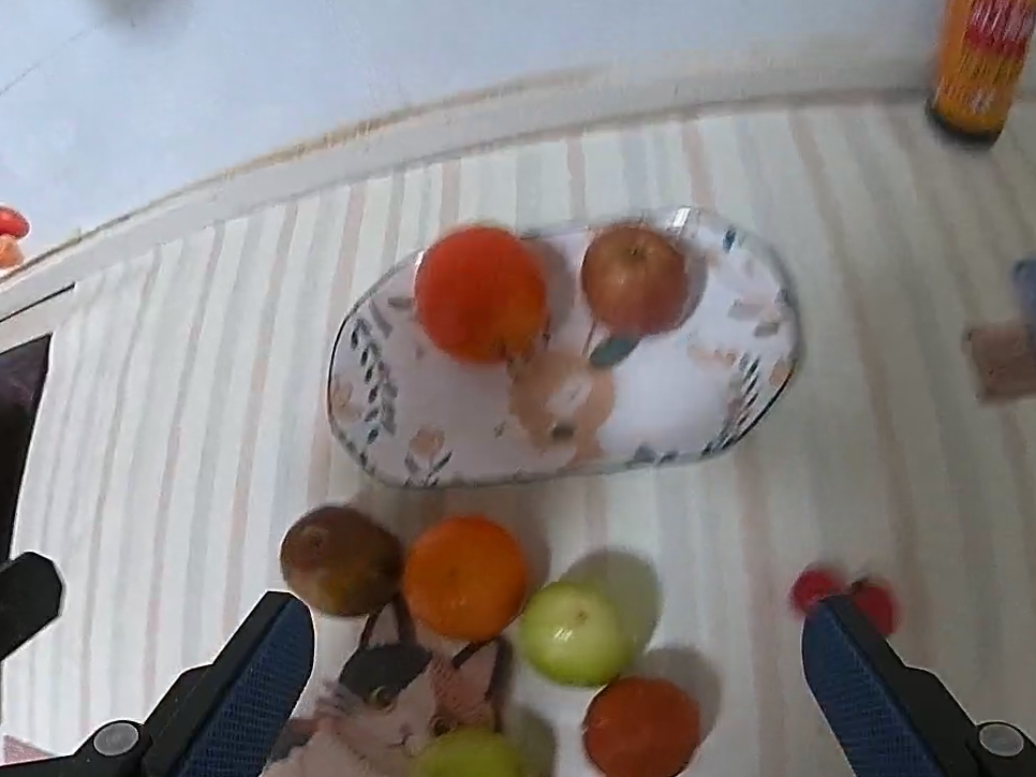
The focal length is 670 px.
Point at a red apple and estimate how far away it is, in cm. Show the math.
Position in the image: (636, 280)
Endpoints: (629, 337), (641, 221)
Span in pixels = √((641 - 629)² + (337 - 221)²) = 117 px
Real span ≈ 6.2 cm
Depth = focal length × real span / span in pixels = 670 × 6.2 / 117 = 35.5 cm
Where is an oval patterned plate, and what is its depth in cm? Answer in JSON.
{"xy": [733, 398], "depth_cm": 35.1}
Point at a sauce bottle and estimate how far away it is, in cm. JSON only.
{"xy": [990, 12], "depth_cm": 28.1}
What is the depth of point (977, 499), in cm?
31.0
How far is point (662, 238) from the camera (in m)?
0.34
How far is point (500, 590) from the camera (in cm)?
31.4
